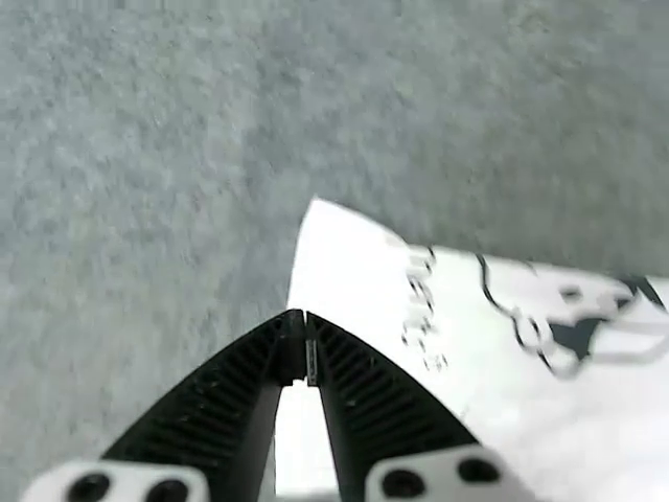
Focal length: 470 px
camera range to point (55, 418): 10.3in.
camera distance point (268, 127) minus point (287, 355): 5.1in.
point (72, 46) depth value: 9.7in.
point (537, 58) camera depth: 9.8in.
point (277, 112) z distance from camera: 9.8in.
point (649, 384) camera distance: 9.9in.
